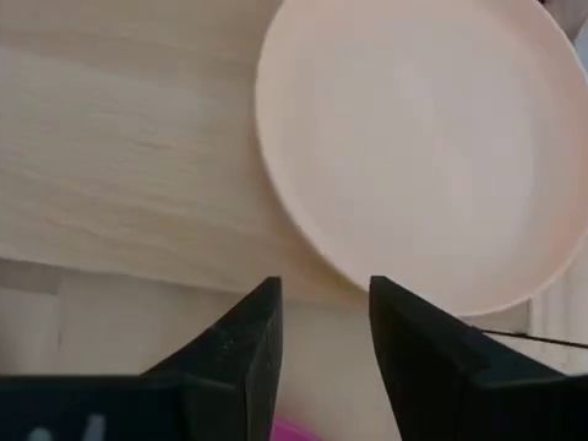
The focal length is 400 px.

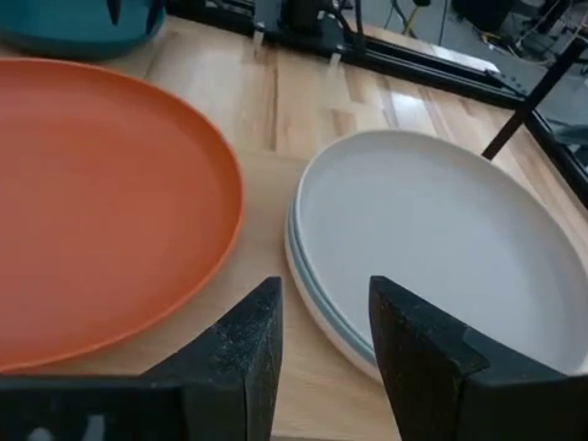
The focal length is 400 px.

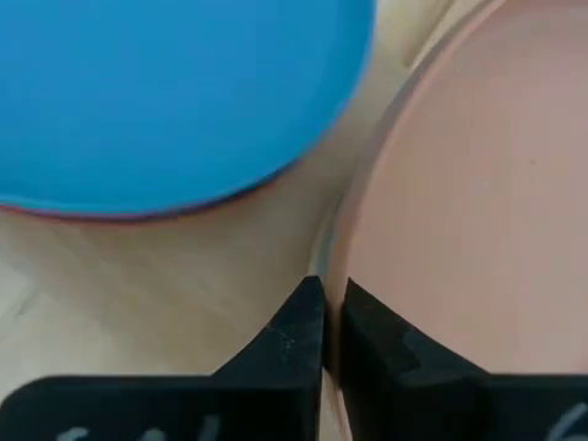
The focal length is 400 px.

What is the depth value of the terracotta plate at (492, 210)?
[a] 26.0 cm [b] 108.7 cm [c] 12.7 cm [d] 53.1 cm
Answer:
[c] 12.7 cm
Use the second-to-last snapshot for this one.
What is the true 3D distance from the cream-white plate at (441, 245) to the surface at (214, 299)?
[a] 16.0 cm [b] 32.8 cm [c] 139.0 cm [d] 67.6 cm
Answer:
[a] 16.0 cm
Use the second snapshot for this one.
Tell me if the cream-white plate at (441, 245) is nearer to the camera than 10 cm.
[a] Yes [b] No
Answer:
[b] No
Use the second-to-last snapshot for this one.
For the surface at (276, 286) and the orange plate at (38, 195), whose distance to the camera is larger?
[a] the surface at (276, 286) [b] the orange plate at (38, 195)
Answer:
[b] the orange plate at (38, 195)
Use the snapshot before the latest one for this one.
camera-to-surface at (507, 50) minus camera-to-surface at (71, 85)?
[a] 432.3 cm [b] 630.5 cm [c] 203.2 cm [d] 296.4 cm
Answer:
[d] 296.4 cm
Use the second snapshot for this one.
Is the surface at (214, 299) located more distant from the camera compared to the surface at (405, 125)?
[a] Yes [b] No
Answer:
[b] No
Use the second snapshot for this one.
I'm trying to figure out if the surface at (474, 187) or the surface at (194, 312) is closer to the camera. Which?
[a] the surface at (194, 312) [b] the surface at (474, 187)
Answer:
[a] the surface at (194, 312)
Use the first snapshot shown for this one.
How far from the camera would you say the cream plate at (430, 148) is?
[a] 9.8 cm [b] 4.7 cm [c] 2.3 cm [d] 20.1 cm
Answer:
[d] 20.1 cm
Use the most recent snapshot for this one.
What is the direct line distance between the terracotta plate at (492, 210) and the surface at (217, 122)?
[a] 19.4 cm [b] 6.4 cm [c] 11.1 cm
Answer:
[c] 11.1 cm
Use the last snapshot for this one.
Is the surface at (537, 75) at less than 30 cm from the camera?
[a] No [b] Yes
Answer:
[b] Yes
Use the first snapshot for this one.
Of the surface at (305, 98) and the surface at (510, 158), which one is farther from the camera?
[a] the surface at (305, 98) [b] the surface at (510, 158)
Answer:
[b] the surface at (510, 158)
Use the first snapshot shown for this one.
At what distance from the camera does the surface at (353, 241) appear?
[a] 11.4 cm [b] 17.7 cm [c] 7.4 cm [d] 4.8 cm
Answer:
[b] 17.7 cm
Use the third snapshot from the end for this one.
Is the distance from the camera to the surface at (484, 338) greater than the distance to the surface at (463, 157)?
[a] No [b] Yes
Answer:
[a] No
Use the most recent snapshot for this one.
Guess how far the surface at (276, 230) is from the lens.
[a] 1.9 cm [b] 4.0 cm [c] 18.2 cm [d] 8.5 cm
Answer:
[c] 18.2 cm
